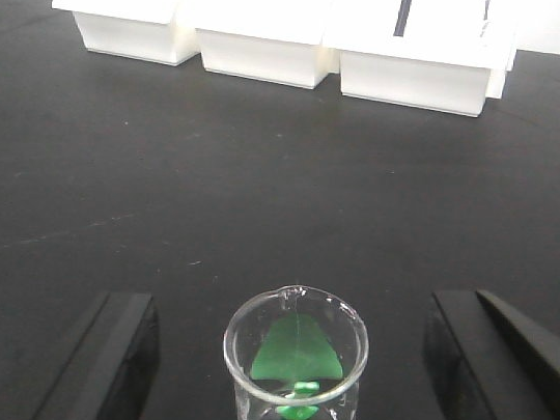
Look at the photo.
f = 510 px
Depth of the surface at 475,236 from the viewer?
A) 31.5 centimetres B) 47.3 centimetres
Answer: A) 31.5 centimetres
Depth of the surface at 113,314 from the viewer?
A) 10.1 centimetres B) 14.4 centimetres
Answer: A) 10.1 centimetres
Depth of the surface at 89,55 from the viewer?
A) 198.0 centimetres B) 58.8 centimetres C) 363.3 centimetres D) 107.9 centimetres
Answer: B) 58.8 centimetres
Depth of the surface at 19,124 from the viewer?
A) 45.0 centimetres B) 83.9 centimetres
Answer: A) 45.0 centimetres
